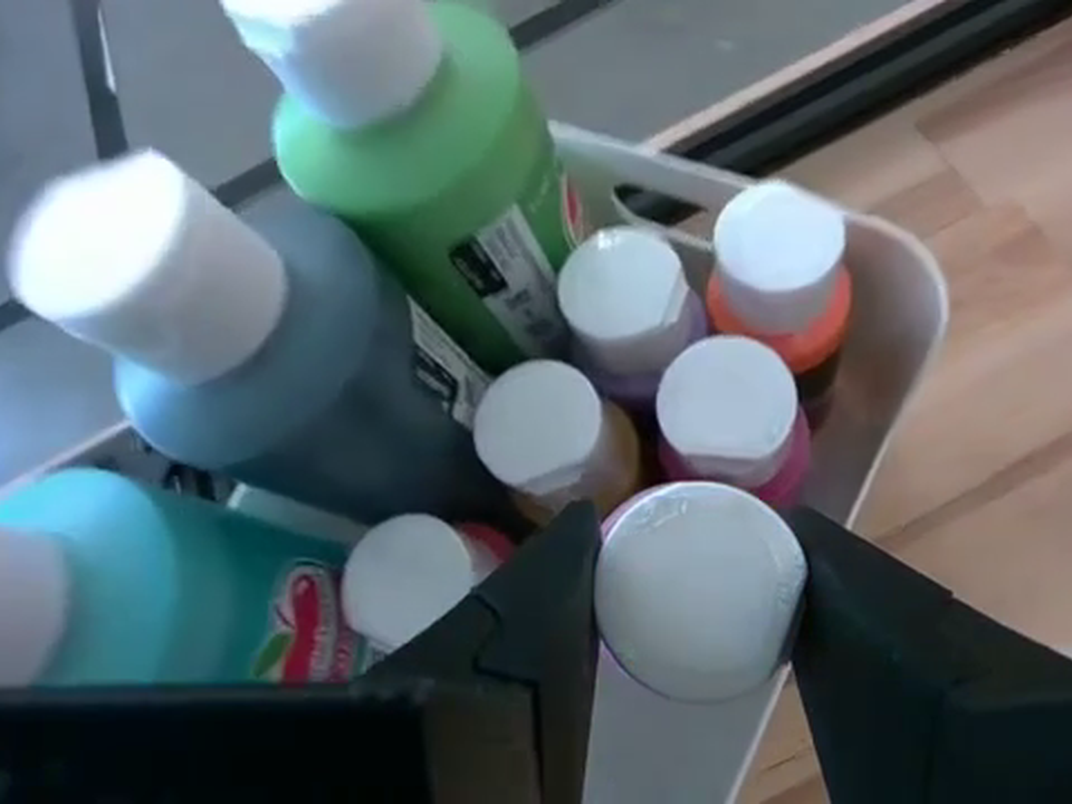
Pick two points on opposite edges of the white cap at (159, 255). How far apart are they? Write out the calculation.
True span ≈ 2.5 cm
Edge pixels: (94, 343), (207, 193)
Apparent span = √((207 - 94)² + (343 - 193)²) = 188 px
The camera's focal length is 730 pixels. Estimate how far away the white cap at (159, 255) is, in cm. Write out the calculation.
Distance from the camera = focal length · true span / apparent span = 730 · 2.5 / 188 = 9.7 cm
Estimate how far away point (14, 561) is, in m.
0.097
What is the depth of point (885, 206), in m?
0.258
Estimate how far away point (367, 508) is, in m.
0.145
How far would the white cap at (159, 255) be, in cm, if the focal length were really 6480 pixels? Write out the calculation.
Distance from the camera = focal length · true span / apparent span = 6480 · 2.5 / 188 = 86.2 cm
